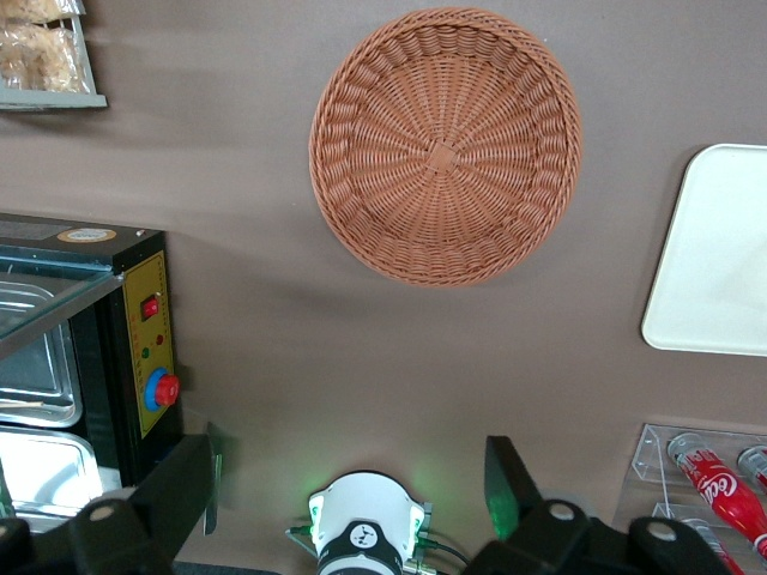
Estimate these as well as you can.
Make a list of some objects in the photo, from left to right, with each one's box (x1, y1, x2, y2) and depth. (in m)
1. bagged bread: [0, 24, 89, 93], 0.503 m
2. black toaster oven: [0, 213, 182, 531], 0.556 m
3. gray rack: [0, 16, 108, 111], 0.504 m
4. silver metal tray: [0, 282, 81, 426], 0.596 m
5. silver metal tray: [0, 426, 103, 532], 0.656 m
6. round wicker basket: [309, 8, 580, 286], 0.538 m
7. clear plastic bin: [614, 424, 767, 575], 0.716 m
8. white rectangular tray: [642, 144, 767, 356], 0.601 m
9. red soda bottle: [668, 432, 767, 558], 0.575 m

